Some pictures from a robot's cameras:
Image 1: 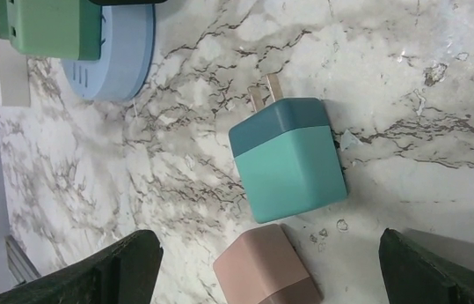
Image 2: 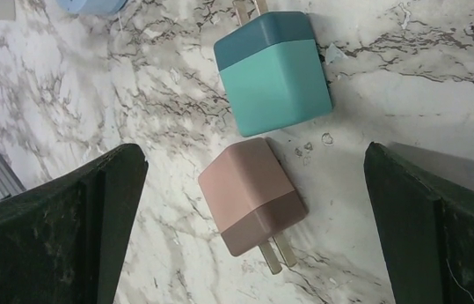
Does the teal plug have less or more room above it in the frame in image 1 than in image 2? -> more
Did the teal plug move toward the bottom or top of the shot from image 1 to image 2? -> top
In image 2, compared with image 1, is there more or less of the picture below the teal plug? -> more
